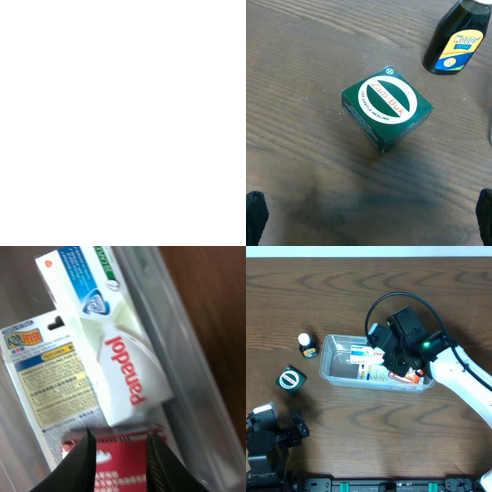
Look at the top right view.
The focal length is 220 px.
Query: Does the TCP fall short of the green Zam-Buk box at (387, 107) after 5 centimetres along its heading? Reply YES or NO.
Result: YES
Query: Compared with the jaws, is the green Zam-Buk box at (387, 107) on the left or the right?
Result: Right for the green Zam-Buk box at (387, 107).
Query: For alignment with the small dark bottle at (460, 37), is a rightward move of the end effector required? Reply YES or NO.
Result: YES
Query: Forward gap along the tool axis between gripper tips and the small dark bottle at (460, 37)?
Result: 17.0 centimetres from the fingertips.
